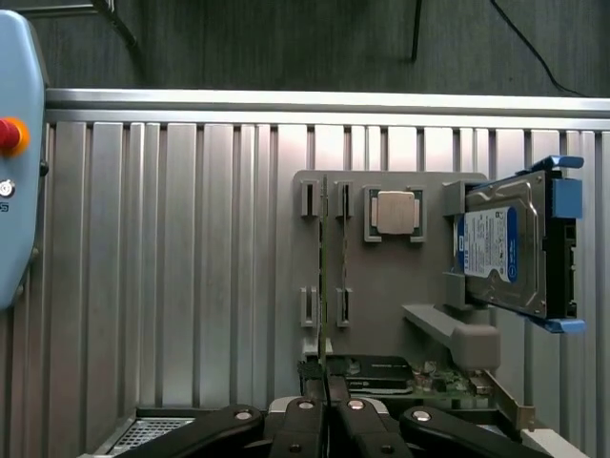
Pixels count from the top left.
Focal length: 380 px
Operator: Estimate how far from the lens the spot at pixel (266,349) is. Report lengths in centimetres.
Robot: 39.7 centimetres
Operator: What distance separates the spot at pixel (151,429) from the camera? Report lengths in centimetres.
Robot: 36.7 centimetres
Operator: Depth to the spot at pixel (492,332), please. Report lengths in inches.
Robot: 10.2 inches
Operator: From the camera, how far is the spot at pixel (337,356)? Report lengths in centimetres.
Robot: 36.7 centimetres
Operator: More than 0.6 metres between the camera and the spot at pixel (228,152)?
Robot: no
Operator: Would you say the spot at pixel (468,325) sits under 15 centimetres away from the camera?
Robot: no
